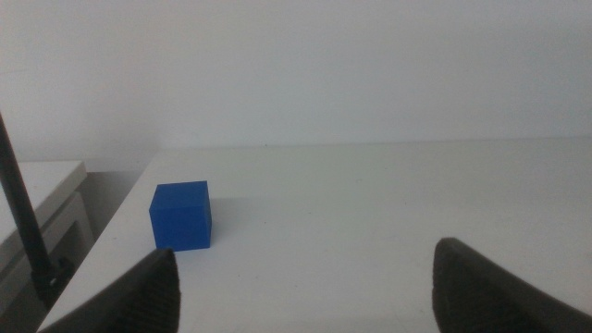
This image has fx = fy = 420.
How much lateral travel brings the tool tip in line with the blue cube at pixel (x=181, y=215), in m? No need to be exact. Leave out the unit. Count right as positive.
-0.11
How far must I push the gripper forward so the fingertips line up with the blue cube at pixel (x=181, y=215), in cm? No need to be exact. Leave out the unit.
26
